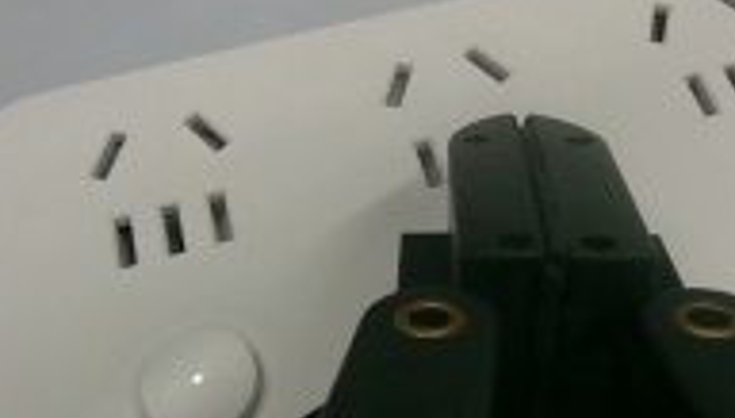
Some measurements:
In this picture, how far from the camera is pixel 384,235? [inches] 4.4
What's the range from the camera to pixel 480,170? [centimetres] 9.2
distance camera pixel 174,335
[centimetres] 10.6
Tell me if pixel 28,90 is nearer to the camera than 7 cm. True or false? false
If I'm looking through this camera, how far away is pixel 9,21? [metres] 0.179
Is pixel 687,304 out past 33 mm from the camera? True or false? true
